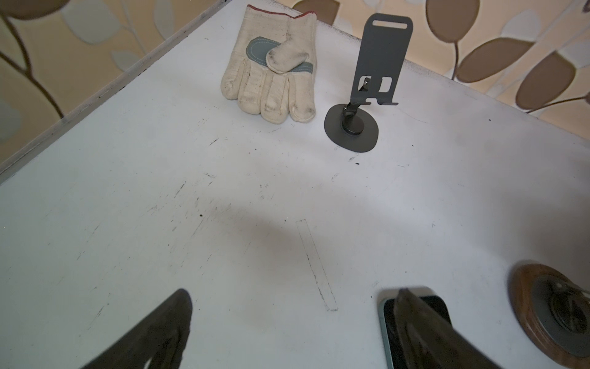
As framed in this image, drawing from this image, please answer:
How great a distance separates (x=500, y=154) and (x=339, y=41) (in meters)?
0.331

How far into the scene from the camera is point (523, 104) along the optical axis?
411 mm

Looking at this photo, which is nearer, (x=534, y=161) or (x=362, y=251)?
(x=362, y=251)

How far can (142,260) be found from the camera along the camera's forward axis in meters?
0.193

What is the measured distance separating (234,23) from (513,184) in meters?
0.516

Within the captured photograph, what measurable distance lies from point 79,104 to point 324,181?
0.364 meters

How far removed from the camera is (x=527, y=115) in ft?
1.277

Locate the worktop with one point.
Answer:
(222, 207)

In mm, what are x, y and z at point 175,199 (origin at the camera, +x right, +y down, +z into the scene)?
(-127, 16, 222)

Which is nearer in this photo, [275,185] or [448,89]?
[275,185]

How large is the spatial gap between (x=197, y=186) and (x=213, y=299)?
0.111 m

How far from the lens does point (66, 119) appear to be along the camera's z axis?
0.287 metres

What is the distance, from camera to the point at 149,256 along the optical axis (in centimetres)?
19.5

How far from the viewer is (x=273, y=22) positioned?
37.2 centimetres

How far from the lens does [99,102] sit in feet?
1.016

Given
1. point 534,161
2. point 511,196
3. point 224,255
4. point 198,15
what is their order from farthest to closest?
point 198,15 → point 534,161 → point 511,196 → point 224,255

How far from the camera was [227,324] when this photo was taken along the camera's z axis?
18.2 cm

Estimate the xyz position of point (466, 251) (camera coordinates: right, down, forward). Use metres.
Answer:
(0.207, 0.077, 0.248)
